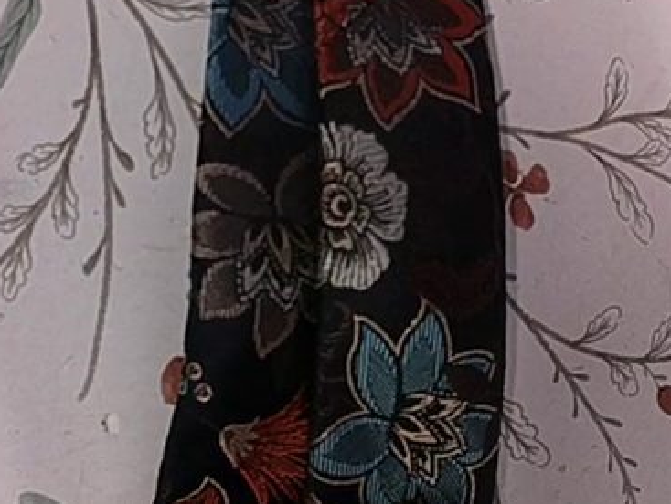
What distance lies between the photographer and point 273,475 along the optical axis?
93 mm

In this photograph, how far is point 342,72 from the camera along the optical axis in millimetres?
95

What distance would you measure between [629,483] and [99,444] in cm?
10.3

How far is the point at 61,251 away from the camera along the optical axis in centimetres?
9.6

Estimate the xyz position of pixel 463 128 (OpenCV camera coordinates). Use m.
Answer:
(0.021, -0.020, 0.098)

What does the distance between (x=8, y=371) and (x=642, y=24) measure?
14.5 cm

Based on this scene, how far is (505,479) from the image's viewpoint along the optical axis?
0.110 meters

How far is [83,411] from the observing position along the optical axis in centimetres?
9.5

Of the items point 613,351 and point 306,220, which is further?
point 613,351

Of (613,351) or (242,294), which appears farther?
(613,351)

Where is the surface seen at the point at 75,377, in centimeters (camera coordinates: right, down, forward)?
(-4.2, 2.1, 9.5)

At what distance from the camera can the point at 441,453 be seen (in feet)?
0.313

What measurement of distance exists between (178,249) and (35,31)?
1.83 inches

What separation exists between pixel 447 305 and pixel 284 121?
0.038 metres

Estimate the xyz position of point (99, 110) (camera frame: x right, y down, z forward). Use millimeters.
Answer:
(-40, -23, 98)

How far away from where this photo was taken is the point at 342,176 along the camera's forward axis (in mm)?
94

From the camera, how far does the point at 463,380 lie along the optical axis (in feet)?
0.315

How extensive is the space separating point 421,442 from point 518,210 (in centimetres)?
4.6

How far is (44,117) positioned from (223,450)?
6.2cm

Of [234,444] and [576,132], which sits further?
[576,132]

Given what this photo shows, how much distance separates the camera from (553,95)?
0.115 m
